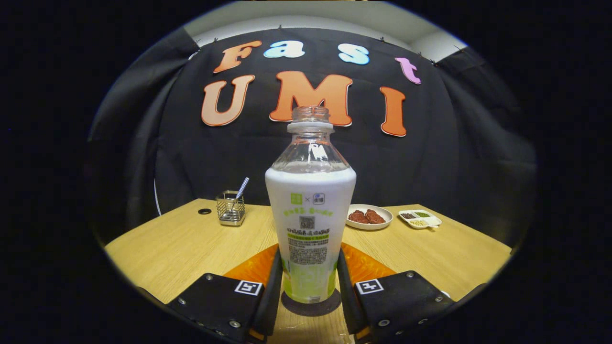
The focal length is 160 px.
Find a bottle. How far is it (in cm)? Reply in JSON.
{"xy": [311, 177], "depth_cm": 8.0}
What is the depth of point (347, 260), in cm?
10.6
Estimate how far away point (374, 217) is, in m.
0.460
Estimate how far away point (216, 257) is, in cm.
23.0
